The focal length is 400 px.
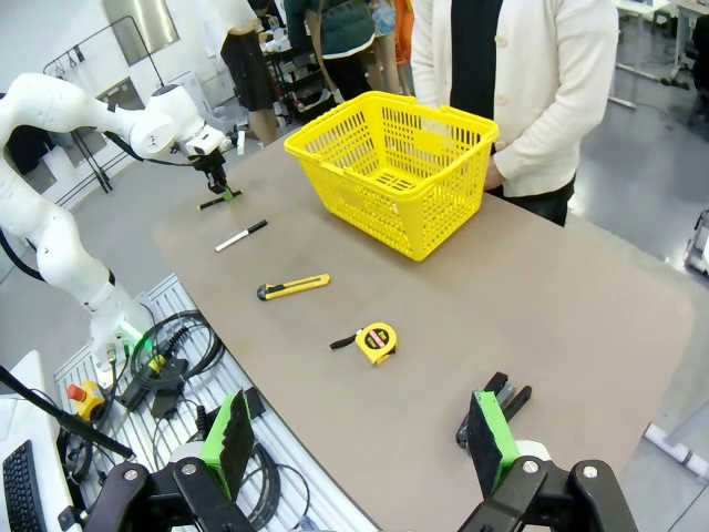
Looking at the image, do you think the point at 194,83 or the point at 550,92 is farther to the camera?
the point at 194,83

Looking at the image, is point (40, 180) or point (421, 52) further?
point (40, 180)

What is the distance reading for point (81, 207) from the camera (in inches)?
136.81

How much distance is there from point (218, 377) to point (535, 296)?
665mm

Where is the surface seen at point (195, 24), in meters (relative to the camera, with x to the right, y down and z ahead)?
(-1.629, -2.549, 3.325)

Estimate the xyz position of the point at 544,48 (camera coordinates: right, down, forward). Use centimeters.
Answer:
(34.5, -41.2, 59.3)

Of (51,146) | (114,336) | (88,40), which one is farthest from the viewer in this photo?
(51,146)

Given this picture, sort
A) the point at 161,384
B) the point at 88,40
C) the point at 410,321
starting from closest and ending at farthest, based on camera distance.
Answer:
the point at 410,321
the point at 161,384
the point at 88,40

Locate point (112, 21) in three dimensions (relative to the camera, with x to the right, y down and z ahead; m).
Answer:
(-2.313, -2.410, 2.779)

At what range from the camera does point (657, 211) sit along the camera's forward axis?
179.7 centimetres

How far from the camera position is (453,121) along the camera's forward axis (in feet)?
2.278

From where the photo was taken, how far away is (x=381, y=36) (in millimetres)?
2141

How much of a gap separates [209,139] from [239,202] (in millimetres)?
198

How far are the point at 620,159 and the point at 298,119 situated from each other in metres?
2.545

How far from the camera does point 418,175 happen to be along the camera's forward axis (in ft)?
2.853

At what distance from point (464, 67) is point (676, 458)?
4.753 feet

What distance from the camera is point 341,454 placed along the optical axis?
0.522m

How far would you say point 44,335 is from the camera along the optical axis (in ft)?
7.445

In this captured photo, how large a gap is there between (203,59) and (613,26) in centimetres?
414.1

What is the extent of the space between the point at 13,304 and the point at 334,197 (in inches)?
142.30

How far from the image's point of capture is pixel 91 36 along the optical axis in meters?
2.743

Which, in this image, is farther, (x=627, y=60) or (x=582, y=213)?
(x=627, y=60)

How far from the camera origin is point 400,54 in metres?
2.521
